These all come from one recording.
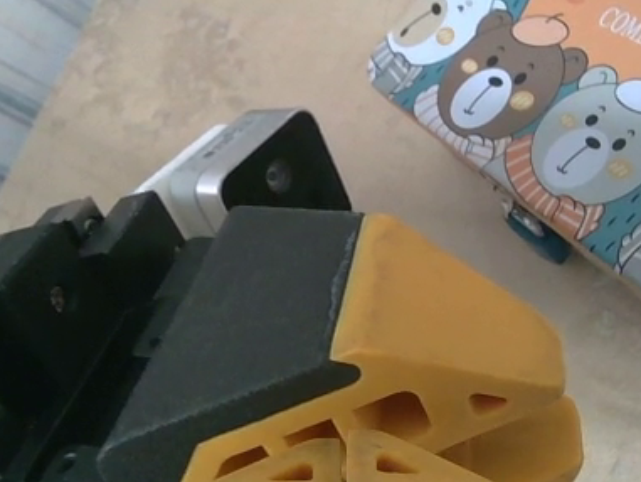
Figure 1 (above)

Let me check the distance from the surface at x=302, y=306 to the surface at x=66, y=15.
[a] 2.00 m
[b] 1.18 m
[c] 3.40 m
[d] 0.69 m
[d] 0.69 m
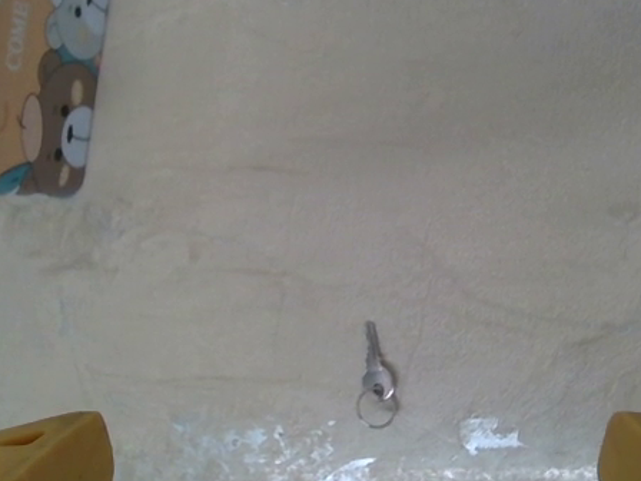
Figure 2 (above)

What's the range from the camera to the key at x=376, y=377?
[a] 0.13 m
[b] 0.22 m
[b] 0.22 m
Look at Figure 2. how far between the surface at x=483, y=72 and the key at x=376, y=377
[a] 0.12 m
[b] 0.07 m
[a] 0.12 m
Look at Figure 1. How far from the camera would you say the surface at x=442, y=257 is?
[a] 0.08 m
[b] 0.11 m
[b] 0.11 m
